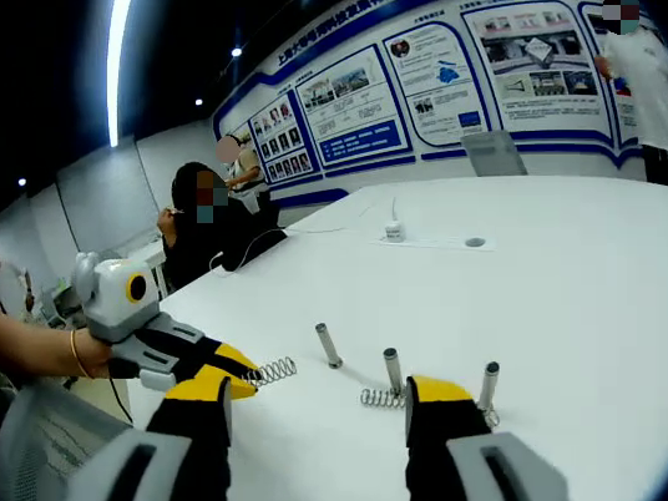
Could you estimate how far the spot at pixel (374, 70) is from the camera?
195.4 centimetres
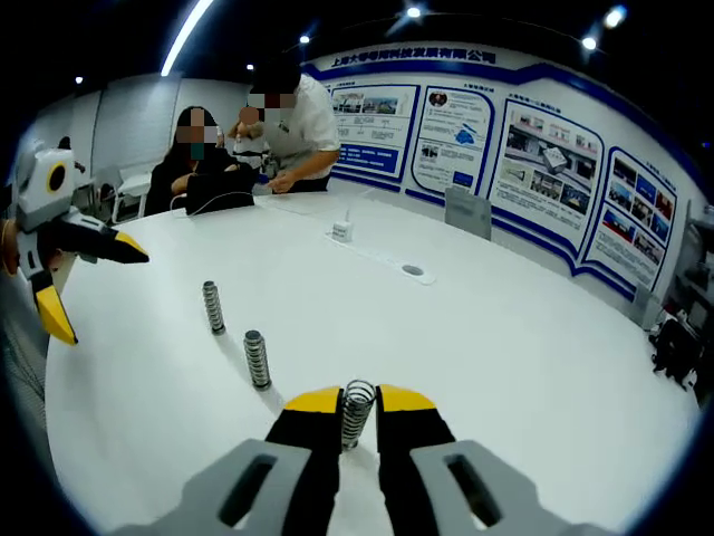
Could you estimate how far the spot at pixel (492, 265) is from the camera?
57.1 centimetres
